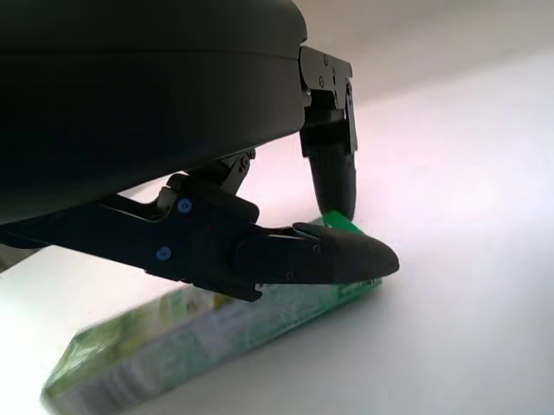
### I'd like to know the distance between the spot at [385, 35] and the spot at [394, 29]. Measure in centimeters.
1.4 centimeters

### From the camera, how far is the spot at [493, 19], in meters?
0.432 meters

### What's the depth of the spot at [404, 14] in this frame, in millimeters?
463 millimeters

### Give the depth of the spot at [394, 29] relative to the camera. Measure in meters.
0.477 meters

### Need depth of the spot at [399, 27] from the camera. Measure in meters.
0.473 meters

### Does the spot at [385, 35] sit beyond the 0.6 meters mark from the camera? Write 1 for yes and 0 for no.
0

